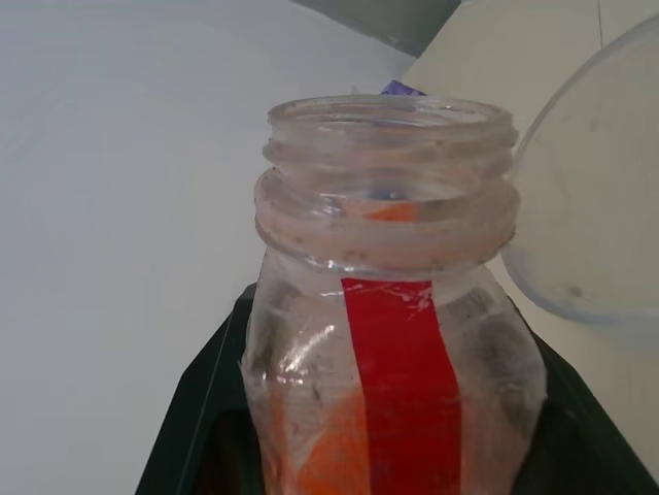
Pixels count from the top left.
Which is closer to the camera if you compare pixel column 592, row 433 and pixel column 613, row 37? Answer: Pixel column 592, row 433.
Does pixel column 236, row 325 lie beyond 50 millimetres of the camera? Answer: Yes.
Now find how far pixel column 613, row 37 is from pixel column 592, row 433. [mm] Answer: About 349 millimetres.
